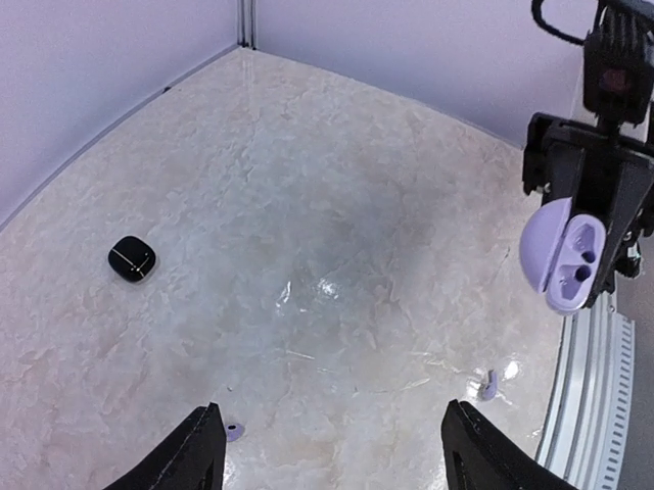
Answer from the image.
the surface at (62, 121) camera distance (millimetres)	428
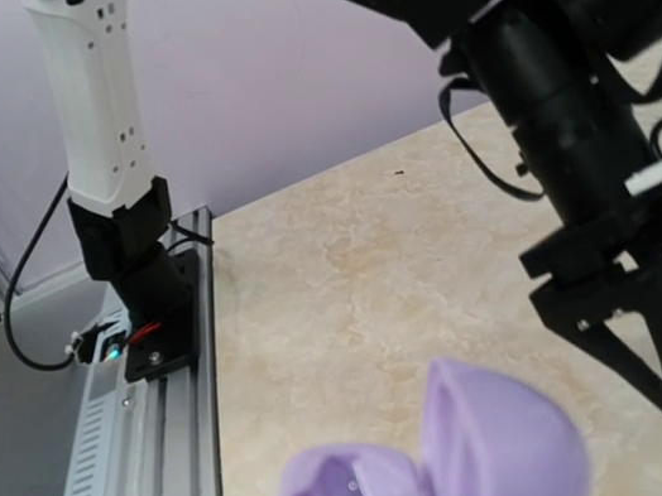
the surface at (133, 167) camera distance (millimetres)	512
